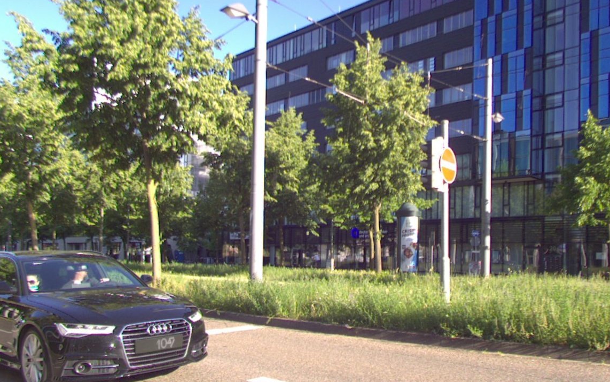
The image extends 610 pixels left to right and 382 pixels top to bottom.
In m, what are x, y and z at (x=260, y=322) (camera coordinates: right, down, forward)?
(-0.86, 2.48, 10.21)

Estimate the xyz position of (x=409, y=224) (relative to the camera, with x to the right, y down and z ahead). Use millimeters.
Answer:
(6716, 2113, 33888)

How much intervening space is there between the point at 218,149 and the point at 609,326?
24708mm

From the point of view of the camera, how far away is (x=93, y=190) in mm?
44528

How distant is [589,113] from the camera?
17335mm

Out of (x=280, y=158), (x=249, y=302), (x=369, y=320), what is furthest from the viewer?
(x=280, y=158)

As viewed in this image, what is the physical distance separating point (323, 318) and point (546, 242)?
38465 millimetres

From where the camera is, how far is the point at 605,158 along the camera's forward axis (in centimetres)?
1634

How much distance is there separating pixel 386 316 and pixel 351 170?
51.2 ft

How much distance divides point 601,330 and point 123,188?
4457cm

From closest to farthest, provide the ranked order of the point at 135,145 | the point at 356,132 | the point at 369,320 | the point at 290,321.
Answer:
1. the point at 369,320
2. the point at 290,321
3. the point at 135,145
4. the point at 356,132

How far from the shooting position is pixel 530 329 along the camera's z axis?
7388mm

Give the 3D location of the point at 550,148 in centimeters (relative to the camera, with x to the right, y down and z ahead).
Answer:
(2019, -336, 4360)

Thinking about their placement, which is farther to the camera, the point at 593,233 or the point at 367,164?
the point at 593,233

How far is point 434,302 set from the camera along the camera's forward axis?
8.56 meters

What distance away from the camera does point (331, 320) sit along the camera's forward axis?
9.41 meters

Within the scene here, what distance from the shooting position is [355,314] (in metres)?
9.29

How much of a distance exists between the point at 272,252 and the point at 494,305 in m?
60.5

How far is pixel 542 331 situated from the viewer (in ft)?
24.2

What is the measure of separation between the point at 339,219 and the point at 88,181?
2244cm

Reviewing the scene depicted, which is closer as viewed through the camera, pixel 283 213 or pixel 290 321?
pixel 290 321

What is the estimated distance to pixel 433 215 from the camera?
168 feet

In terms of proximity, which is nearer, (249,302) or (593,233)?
(249,302)
